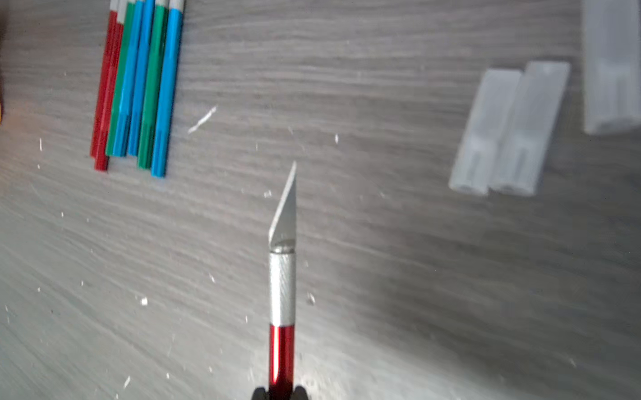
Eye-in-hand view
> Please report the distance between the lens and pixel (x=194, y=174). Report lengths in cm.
Approximately 17.5 centimetres
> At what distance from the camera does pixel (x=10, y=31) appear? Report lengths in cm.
Approximately 26.9 centimetres
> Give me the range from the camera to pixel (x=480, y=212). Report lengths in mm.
Approximately 122 millimetres
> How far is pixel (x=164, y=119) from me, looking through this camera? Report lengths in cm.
Approximately 18.0 centimetres
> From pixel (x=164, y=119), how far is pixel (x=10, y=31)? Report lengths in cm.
Approximately 24.5 centimetres
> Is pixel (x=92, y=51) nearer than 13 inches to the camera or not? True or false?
True
